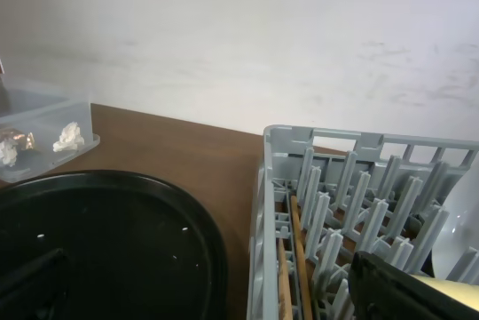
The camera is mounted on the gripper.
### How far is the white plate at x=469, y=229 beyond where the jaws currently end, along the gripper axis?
15.6 cm

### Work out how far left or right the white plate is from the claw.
right by 25.4 cm

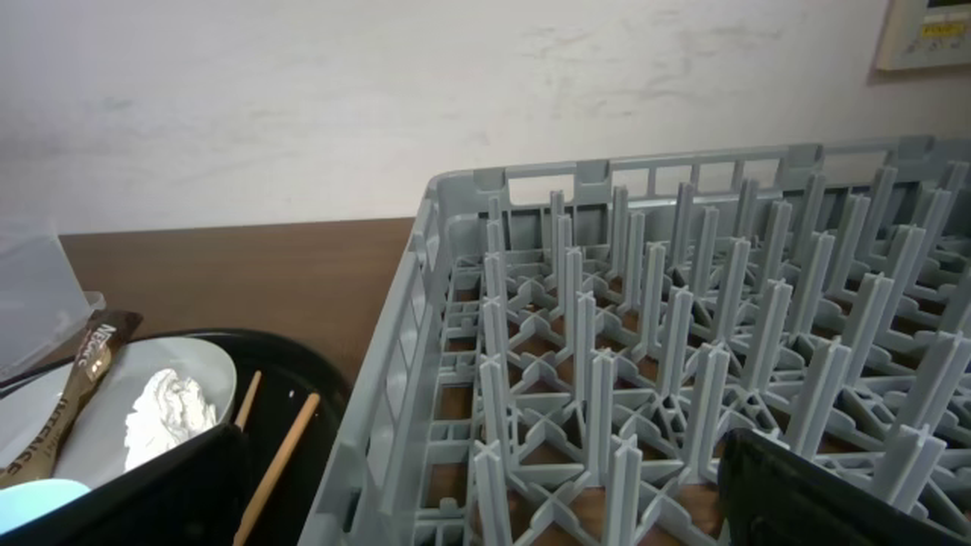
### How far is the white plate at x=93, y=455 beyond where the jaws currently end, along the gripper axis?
17.4 cm

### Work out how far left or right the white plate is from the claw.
left by 26.3 cm

